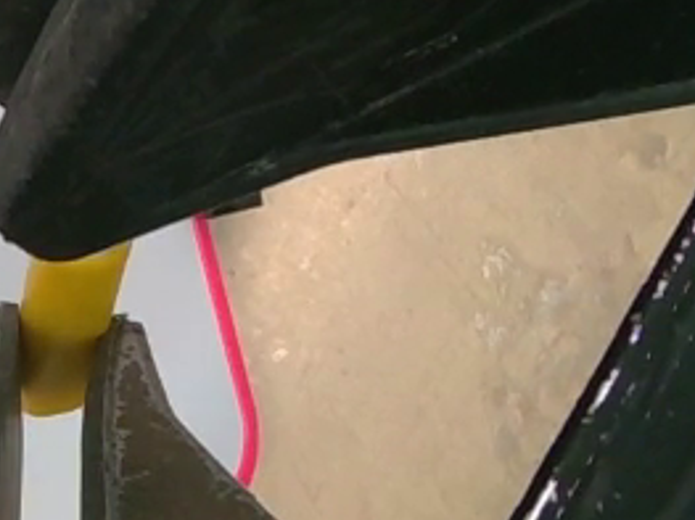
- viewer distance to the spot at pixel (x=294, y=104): 4 inches.
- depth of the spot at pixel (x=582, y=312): 17 inches.
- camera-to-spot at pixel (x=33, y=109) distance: 3 inches.
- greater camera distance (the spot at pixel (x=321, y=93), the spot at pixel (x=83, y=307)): The spot at pixel (x=83, y=307).
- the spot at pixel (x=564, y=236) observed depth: 17 inches.
